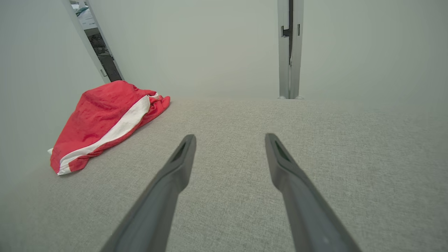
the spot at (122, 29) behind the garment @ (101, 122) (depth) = 0.501 m.
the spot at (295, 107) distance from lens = 0.373 m.
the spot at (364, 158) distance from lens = 0.222 m.
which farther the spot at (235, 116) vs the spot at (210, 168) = The spot at (235, 116).
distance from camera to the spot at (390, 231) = 0.151 m.
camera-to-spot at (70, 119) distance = 0.399 m.
